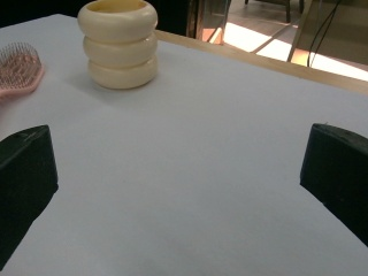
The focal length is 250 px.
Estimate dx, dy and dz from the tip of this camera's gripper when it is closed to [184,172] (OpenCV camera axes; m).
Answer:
(0.002, 0.026, 0.125)

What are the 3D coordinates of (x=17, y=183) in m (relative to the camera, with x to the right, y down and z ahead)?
(-0.045, 0.012, 0.063)

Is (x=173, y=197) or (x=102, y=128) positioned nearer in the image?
(x=173, y=197)

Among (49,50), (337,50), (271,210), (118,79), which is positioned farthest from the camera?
(337,50)

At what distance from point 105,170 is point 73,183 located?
0.03 meters

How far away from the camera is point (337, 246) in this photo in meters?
0.19

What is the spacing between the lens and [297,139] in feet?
0.93

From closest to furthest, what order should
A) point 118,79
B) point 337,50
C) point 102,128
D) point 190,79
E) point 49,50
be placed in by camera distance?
point 102,128, point 118,79, point 190,79, point 49,50, point 337,50

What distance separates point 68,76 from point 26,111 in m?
0.10

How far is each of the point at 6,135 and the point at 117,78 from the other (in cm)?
15.0

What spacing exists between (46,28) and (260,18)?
303.1 cm

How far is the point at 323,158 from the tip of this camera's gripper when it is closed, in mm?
54

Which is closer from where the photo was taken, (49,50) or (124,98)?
(124,98)

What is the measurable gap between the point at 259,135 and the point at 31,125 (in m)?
0.26

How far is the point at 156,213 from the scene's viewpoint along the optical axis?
0.20m

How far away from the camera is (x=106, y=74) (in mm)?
327

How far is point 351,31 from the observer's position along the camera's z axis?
1289 mm

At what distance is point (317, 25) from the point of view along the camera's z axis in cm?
134.5

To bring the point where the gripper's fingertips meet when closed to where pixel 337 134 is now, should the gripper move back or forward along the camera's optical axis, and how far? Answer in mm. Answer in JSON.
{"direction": "back", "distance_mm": 30}

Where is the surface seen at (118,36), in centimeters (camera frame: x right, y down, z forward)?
(-7.9, -12.3, 29.4)

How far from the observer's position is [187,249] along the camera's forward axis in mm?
181

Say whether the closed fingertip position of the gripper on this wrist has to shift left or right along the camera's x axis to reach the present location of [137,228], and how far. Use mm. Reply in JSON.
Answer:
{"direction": "left", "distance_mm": 34}

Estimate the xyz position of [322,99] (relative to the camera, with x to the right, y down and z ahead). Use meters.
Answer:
(0.183, -0.051, 0.350)

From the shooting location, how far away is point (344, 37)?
131.7cm

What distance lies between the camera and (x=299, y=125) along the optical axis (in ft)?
0.99

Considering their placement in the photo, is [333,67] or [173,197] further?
[333,67]

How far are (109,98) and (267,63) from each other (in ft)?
1.00
